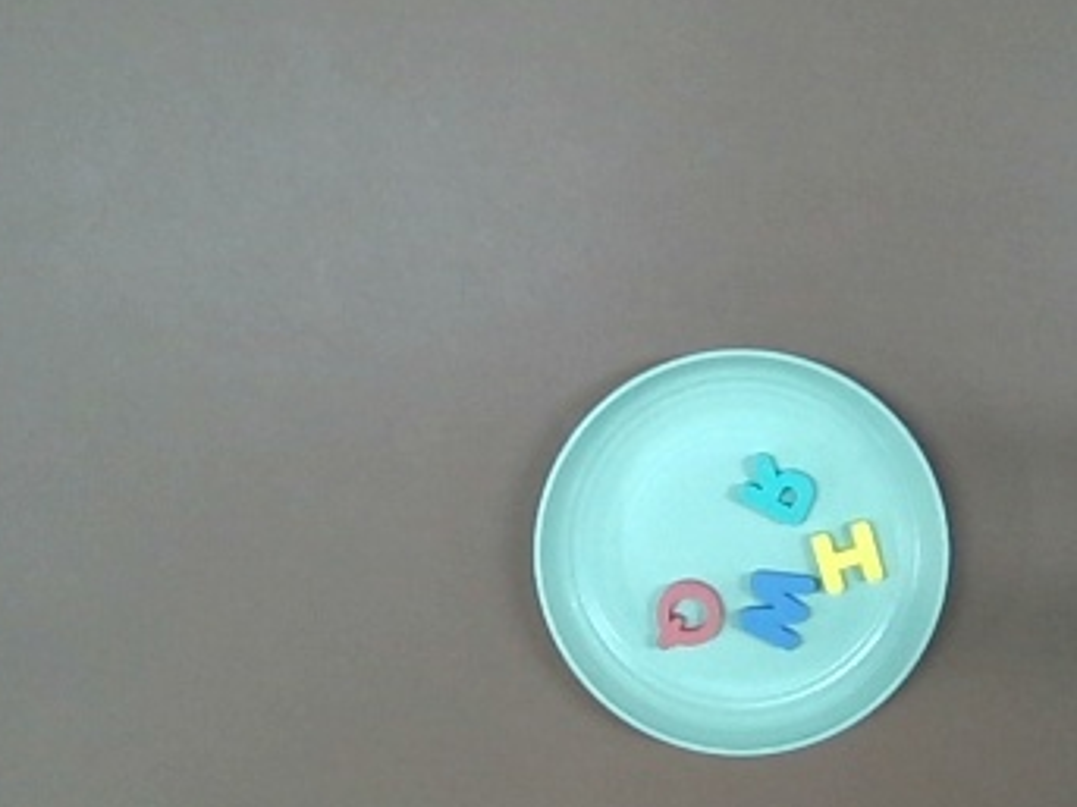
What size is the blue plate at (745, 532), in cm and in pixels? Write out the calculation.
Real size ≈ 19.8 cm
Opposite edges: (535, 552), (946, 552)
Size in the image = 946 - 535 = 411 px
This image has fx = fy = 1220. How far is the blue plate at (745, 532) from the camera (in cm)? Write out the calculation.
Distance = focal length * real size / size in the image = 1220 * 19.8 / 411 = 58.8 cm
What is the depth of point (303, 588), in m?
0.616
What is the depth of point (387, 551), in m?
0.612
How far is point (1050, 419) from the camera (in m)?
0.600
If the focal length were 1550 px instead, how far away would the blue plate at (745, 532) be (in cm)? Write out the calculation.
Distance = focal length * real size / size in the image = 1550 * 19.8 / 411 = 74.7 cm
